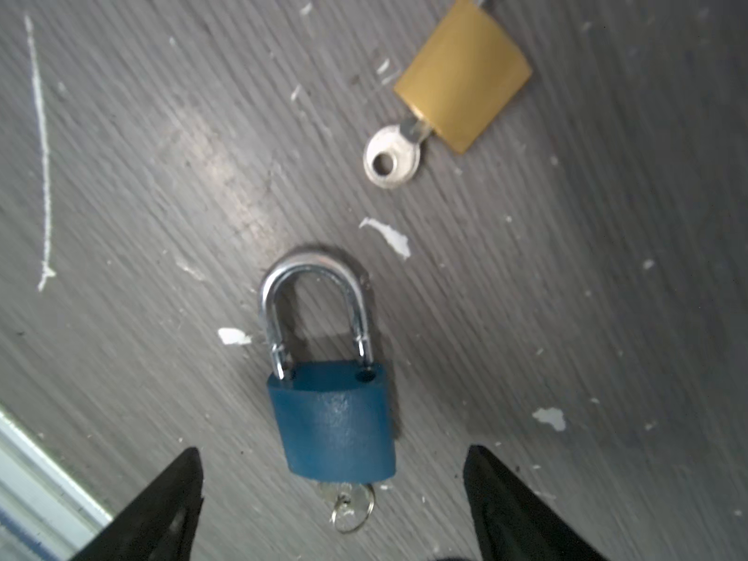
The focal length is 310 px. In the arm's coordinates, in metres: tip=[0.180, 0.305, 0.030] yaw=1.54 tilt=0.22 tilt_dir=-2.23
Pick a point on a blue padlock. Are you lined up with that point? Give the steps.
Blue padlock: at (329, 398)
Where the gripper would land: (334, 457)
Offset right in the image ~ -0.002 m
Offset up in the image ~ 0.019 m
Image right, in the arm's axes = (cos(yaw), sin(yaw)) = (cos(1.54), sin(1.54)) = (0.031, 1.000)
Image up, in the arm's axes = (-sin(yaw), cos(yaw)) = (-1.000, 0.031)
Move = offset right * image right + offset up * image up = -0.002 * (0.031, 1.000) + 0.019 * (-1.000, 0.031) = (-0.019, -0.001) m
New position = tip + move = (0.180, 0.305) + (-0.019, -0.001) = (0.161, 0.304) m
Length of the move = sqrt((-0.019)**2 + (-0.001)**2) = 0.019 m
Lined up (within 0.02 m)? 0.019 < 0.02, so yes
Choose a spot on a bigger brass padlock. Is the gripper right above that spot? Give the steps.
Bigger brass padlock: at (466, 73)
Where the gripper would land: (334, 457)
Offset right in the image ~ 0.027 m
Offset up in the image ~ 0.096 m
Image right, in the arm's axes = (cos(yaw), sin(yaw)) = (cos(1.54), sin(1.54)) = (0.031, 1.000)
Image up, in the arm's axes = (-sin(yaw), cos(yaw)) = (-1.000, 0.031)
Move = offset right * image right + offset up * image up = 0.027 * (0.031, 1.000) + 0.096 * (-1.000, 0.031) = (-0.095, 0.030) m
New position = tip + move = (0.180, 0.305) + (-0.095, 0.030) = (0.085, 0.335) m
Length of the move = sqrt((-0.095)**2 + 0.030**2) = 0.100 m
Lined up (within 0.02 m)? 0.100 >= 0.02, so no
